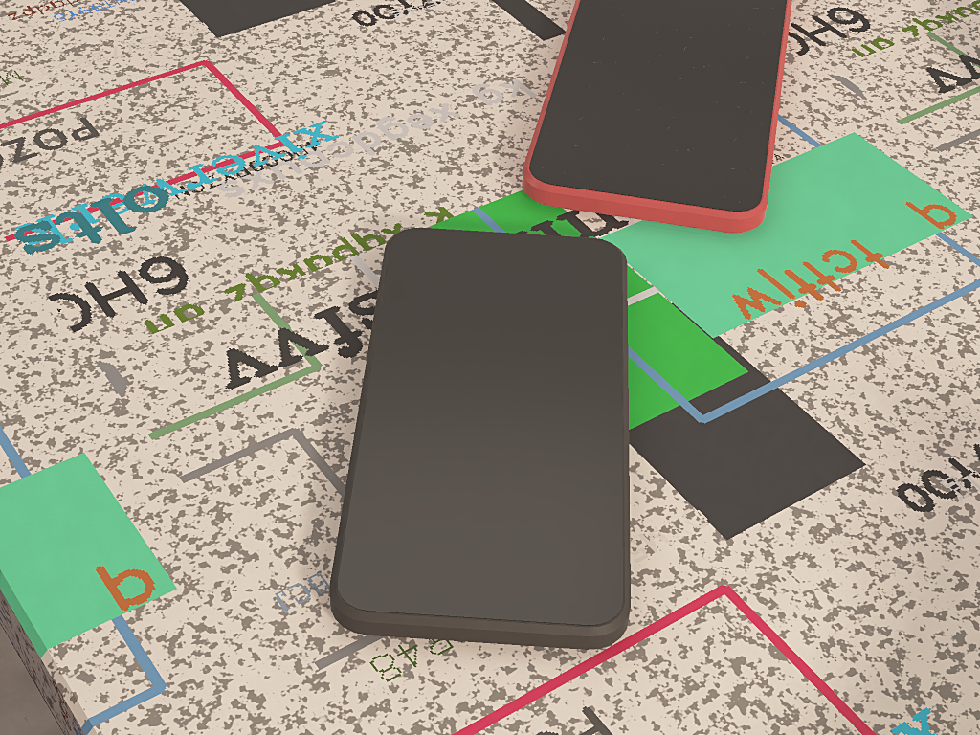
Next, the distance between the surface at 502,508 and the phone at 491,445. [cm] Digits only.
2.2
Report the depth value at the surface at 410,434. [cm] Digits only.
41.8
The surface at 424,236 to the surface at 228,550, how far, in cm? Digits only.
12.4
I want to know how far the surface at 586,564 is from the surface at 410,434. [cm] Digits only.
6.1
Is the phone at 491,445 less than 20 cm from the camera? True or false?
false
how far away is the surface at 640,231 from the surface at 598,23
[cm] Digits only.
10.8
